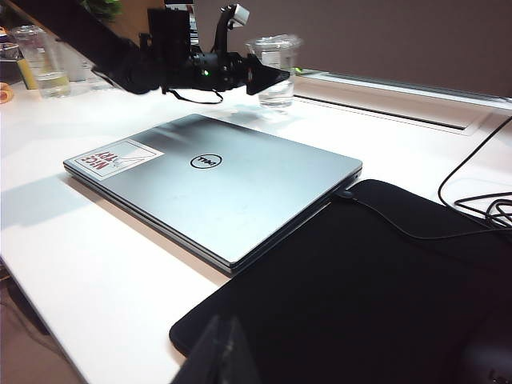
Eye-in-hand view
Suppose someone insists the cup is not farther from the camera than the laptop. Are they right or wrong?
=> wrong
If the laptop and the cup were towed in a line straight toward the camera, would the laptop be in front?
=> yes
To make the laptop bump the cup by a sideways shove, should the shove go leftward or rightward, as the camera sees it?
=> leftward
For someone standing opposite the camera and facing it, is the laptop to their left or right of the cup?
=> left
